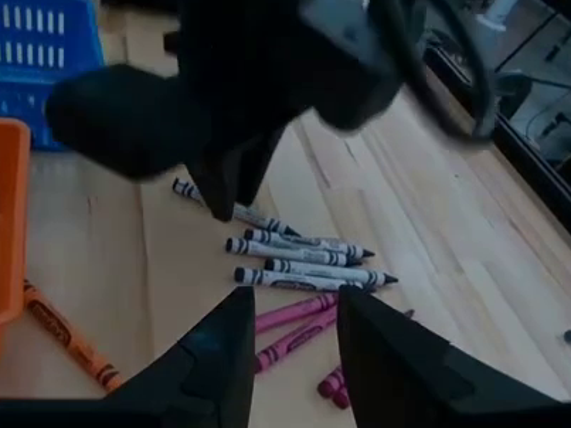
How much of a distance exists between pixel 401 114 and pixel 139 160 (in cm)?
38.3

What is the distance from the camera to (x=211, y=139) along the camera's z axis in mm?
202

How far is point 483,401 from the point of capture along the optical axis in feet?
0.190

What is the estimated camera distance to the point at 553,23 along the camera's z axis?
4.037 metres

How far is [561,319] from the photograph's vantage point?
1.155 ft

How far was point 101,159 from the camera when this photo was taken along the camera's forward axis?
0.175 metres

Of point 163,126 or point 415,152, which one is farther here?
point 415,152

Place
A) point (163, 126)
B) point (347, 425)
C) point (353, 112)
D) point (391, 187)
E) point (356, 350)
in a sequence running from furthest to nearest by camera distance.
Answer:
point (391, 187) > point (347, 425) > point (353, 112) > point (163, 126) > point (356, 350)

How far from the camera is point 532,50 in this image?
148.64 inches

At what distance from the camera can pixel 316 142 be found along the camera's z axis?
15.83 inches

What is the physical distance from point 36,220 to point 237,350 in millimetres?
219

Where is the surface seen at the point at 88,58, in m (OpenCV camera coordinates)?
(-0.129, -0.101, 0.293)

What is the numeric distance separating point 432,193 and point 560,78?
150.71 inches

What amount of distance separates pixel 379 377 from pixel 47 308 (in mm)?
181

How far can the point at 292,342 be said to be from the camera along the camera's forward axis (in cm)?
24.7

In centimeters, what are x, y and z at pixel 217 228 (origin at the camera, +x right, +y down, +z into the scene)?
(-4.3, 1.0, 29.0)

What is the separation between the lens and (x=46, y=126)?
26.8cm

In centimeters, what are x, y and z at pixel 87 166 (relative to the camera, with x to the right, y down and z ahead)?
(-12.7, -3.0, 28.8)

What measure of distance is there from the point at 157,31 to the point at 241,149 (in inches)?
11.04

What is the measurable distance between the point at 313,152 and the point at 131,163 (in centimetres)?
24.1

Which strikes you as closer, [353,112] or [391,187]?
[353,112]

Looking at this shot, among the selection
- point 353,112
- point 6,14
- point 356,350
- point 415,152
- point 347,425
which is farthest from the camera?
point 415,152

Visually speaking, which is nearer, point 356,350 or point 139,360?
point 356,350
